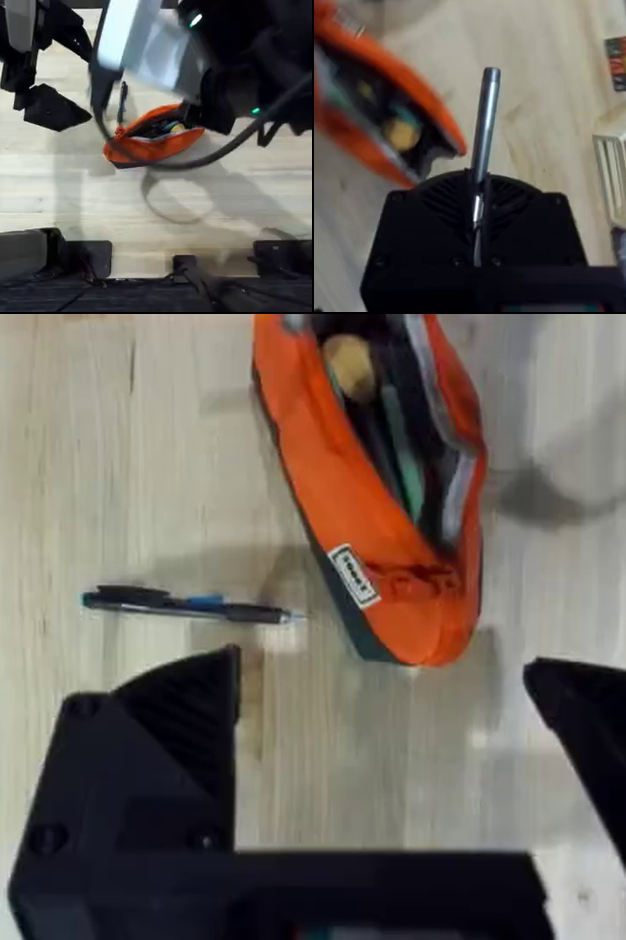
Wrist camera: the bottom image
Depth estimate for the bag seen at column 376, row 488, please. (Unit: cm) That's 32.0 centimeters.
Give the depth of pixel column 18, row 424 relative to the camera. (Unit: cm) Its depth is about 39.8 centimeters.
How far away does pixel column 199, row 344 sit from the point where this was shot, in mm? Roughly 399 millimeters.
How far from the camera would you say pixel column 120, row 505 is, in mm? It's 400 millimeters away.
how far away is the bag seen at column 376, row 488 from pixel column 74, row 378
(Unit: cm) approx 22.2 centimeters
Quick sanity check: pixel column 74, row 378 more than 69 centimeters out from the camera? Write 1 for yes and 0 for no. 0
